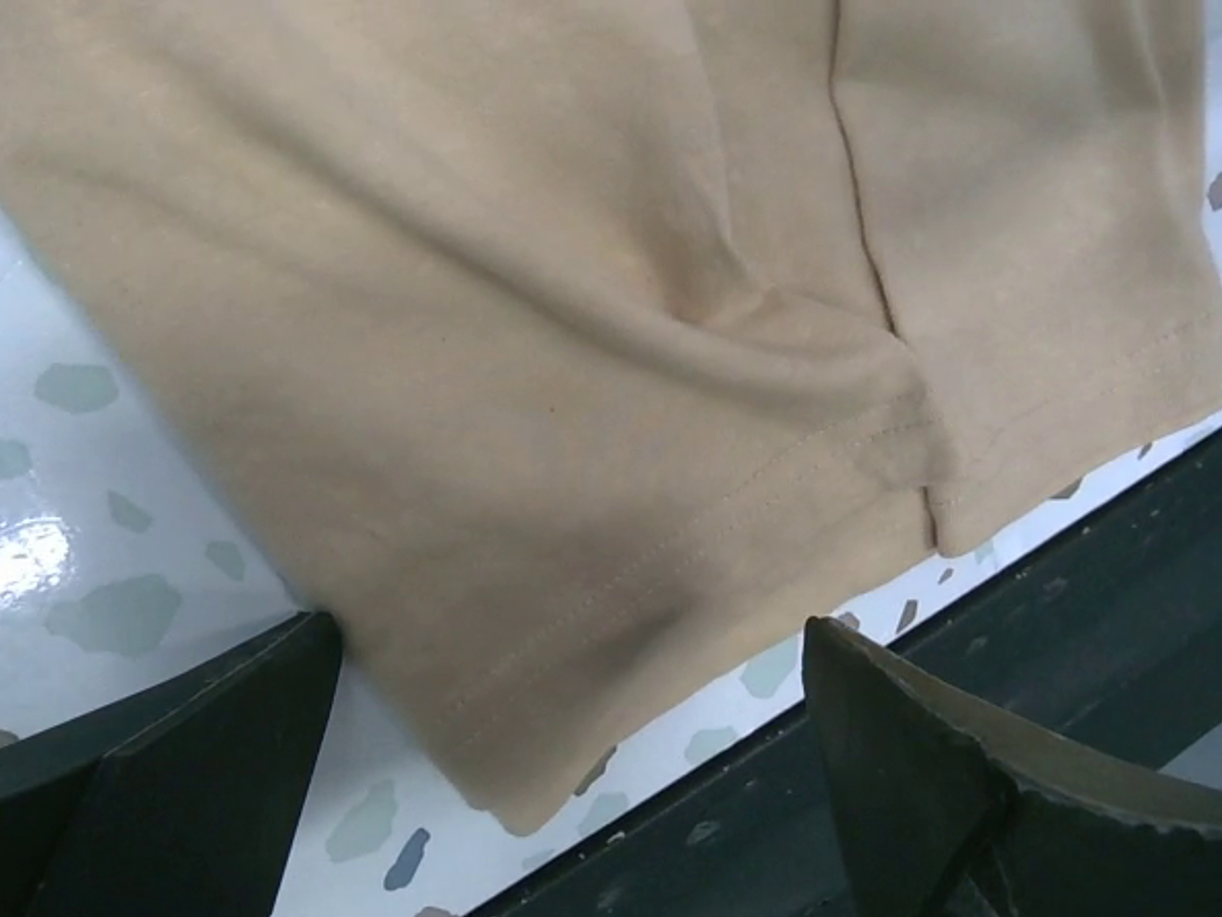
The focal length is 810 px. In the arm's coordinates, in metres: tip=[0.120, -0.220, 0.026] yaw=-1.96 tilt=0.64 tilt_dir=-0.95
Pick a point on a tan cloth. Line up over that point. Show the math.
Tan cloth: pixel (499, 289)
Spot straight below the gripper: (538, 597)
Error right in the picture ≈ -0.006 m
Error up in the picture ≈ 0.060 m
Picture right, in the arm's axes = (cos(yaw), sin(yaw)) = (cos(-1.96), sin(-1.96)) = (-0.379, -0.925)
Picture up, in the arm's axes = (-sin(yaw), cos(yaw)) = (0.925, -0.379)
Move = error right × picture right + error up × picture up = -0.006 × (-0.379, -0.925) + 0.060 × (0.925, -0.379) = (0.058, -0.017) m
New position = tip + move = (0.120, -0.220) + (0.058, -0.017) = (0.178, -0.237) m
Length of the move = √(0.058² + (-0.017)²) = 0.060 m
Lined up before moving (within 0.02 m)? 0.060 ≥ 0.02, so no
